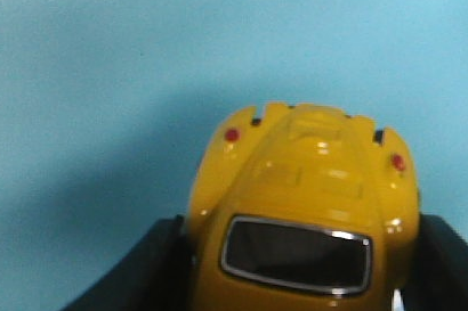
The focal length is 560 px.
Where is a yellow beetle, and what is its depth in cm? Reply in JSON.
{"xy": [304, 213], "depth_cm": 10.1}
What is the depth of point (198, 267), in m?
0.103
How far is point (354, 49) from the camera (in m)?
0.209
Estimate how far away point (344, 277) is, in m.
0.097
